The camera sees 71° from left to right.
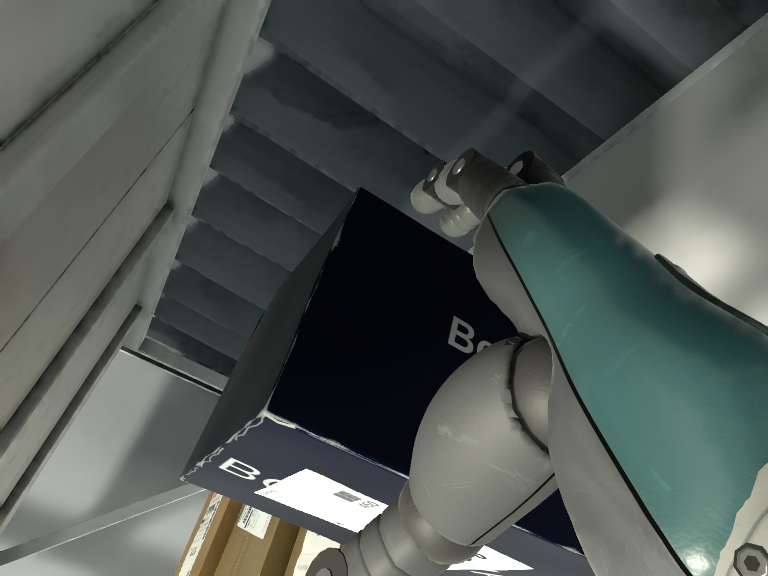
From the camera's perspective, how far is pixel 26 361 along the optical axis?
0.454 metres

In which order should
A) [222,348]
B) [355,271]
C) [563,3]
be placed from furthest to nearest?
1. [222,348]
2. [563,3]
3. [355,271]

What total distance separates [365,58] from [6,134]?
0.384 meters

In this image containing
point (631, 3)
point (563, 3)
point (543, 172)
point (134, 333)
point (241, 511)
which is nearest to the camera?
point (543, 172)

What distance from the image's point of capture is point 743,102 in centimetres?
35.2

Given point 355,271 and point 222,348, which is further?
point 222,348

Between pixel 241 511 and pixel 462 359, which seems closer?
pixel 462 359

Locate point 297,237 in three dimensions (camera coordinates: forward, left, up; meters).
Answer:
(0.820, 0.133, 0.078)

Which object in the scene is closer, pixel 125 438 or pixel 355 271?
pixel 355 271

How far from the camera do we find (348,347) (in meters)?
0.223

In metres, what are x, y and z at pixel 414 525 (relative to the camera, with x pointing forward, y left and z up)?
(0.120, -0.007, -0.053)

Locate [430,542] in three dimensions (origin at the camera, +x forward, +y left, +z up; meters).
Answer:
(0.118, -0.010, -0.056)

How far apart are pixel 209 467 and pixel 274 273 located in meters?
0.659

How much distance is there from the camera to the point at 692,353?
0.075 metres

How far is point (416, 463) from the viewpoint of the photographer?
11.5 centimetres

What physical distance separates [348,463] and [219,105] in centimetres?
43.2

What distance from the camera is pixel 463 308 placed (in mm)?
264

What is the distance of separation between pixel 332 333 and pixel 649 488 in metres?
0.162

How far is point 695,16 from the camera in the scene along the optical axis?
449 mm

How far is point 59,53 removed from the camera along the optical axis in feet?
0.771

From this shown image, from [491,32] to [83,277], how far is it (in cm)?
43.0

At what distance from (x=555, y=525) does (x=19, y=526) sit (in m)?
1.133

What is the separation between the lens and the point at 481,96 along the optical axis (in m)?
0.572
